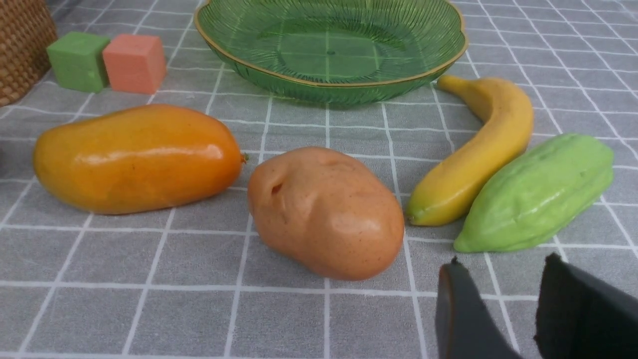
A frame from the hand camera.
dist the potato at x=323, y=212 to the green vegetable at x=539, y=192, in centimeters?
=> My estimate is 12.9 cm.
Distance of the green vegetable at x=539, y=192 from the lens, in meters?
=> That's 0.258 m.
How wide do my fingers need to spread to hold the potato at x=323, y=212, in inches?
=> Roughly 3.5 in.
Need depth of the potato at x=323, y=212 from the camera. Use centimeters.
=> It's 21.8 cm away.
